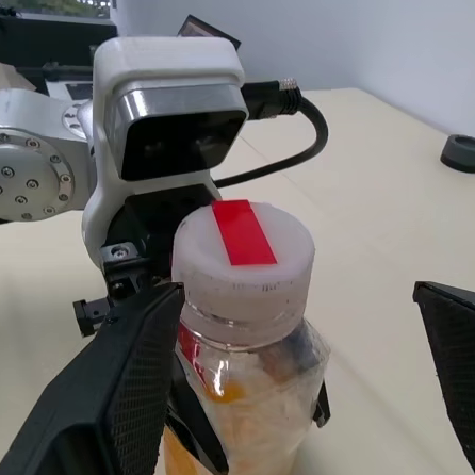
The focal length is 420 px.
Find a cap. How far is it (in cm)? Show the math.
Location: (238, 304)
Endpoints: (173, 274), (310, 274)
Apparent span = 310 - 173 = 137 px
Actual span ≈ 4.2 cm
Distance from the camera = focal length × actual span / apparent span = 420 × 4.2 / 137 = 12.9 cm
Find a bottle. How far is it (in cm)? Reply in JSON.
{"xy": [252, 357], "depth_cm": 12.9}
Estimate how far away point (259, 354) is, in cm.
13.0
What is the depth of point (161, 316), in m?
0.084
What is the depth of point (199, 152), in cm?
14.8
